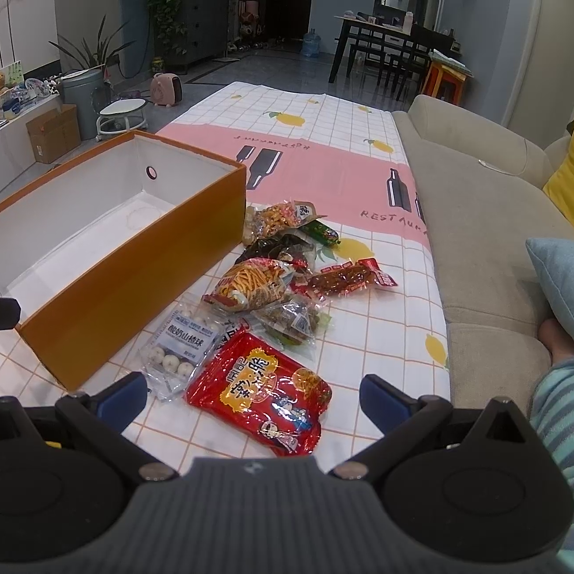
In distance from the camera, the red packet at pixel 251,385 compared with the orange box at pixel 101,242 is closer.
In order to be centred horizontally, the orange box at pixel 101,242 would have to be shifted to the right.
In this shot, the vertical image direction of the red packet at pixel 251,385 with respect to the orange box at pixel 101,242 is down.
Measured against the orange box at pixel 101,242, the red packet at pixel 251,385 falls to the right in the image.
